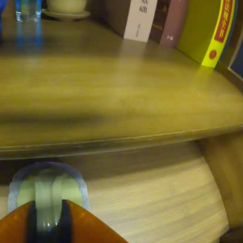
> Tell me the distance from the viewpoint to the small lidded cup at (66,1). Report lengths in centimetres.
About 25.3cm.
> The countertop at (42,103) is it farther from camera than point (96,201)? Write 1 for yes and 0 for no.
0
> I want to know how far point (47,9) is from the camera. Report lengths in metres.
The depth is 0.274m.
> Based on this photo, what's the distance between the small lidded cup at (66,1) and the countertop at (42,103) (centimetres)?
Around 26.2cm, point to point.
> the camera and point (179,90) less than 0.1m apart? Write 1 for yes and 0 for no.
0
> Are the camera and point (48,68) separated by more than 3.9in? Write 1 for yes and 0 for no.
1
